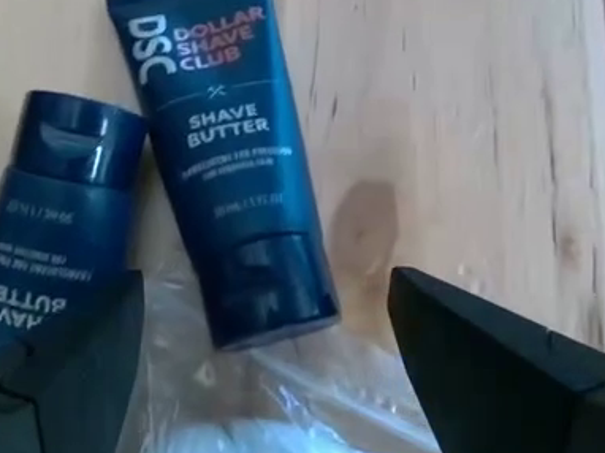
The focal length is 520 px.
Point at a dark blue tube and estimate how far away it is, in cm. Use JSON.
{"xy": [194, 21], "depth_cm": 13.6}
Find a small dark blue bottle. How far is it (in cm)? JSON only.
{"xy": [60, 227], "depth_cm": 11.1}
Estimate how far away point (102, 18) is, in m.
0.150
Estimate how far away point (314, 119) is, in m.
0.139
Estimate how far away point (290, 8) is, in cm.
14.7
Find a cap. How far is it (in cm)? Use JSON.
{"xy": [78, 143], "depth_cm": 11.2}
